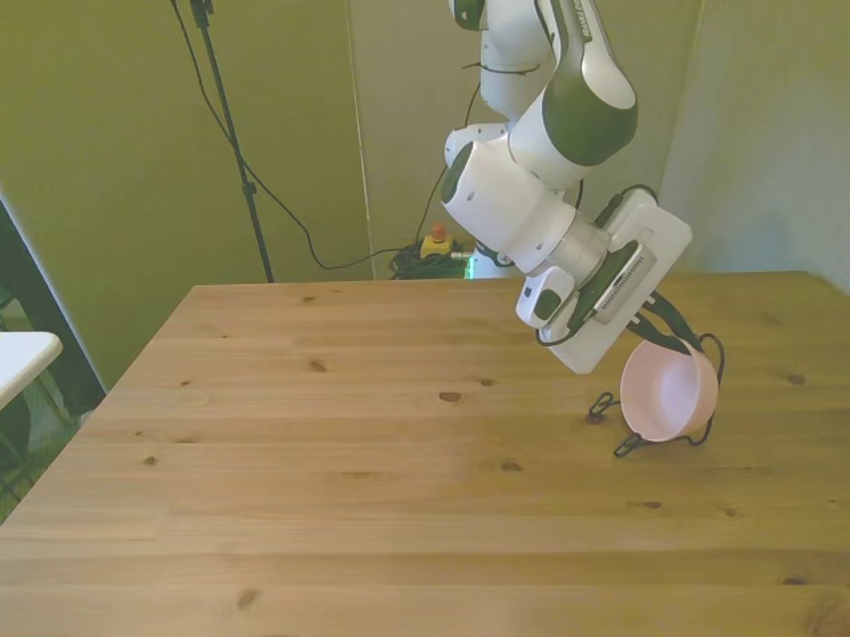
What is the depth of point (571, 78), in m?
0.490
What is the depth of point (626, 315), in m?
0.568
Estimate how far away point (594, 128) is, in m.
0.489
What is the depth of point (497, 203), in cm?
51.8
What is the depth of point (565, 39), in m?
0.530
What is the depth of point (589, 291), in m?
0.556
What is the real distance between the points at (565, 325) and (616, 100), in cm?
22.7
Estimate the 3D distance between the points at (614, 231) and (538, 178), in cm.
9.8
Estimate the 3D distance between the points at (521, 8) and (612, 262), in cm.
31.8
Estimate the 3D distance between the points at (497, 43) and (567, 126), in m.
0.255
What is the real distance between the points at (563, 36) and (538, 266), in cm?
23.3
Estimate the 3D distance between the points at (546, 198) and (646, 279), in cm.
14.2
